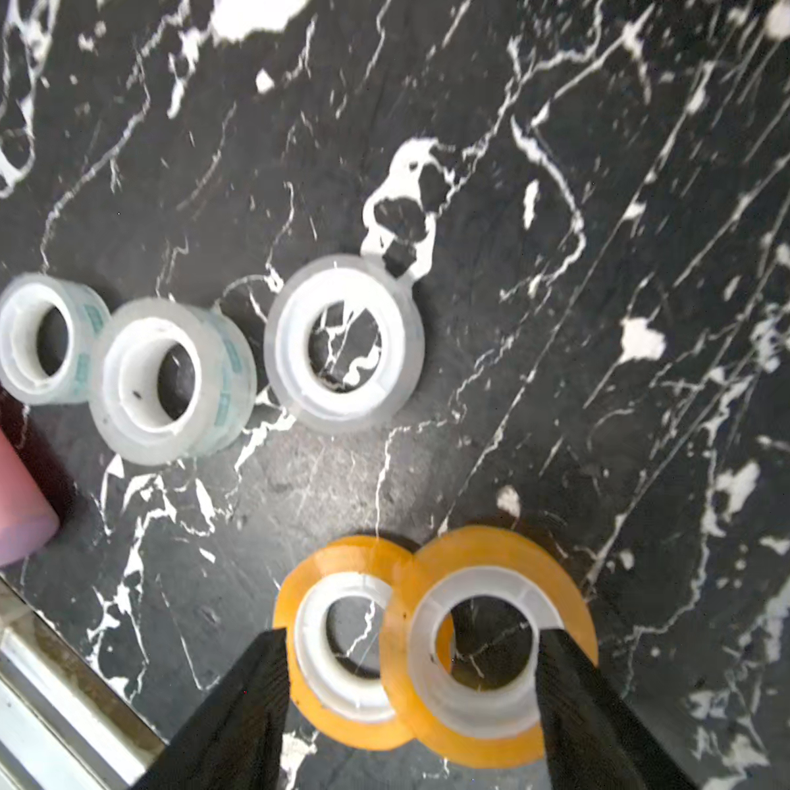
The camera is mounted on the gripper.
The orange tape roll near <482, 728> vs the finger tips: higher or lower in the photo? lower
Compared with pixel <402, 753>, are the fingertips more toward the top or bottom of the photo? top
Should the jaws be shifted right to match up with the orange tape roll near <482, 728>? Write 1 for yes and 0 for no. 1
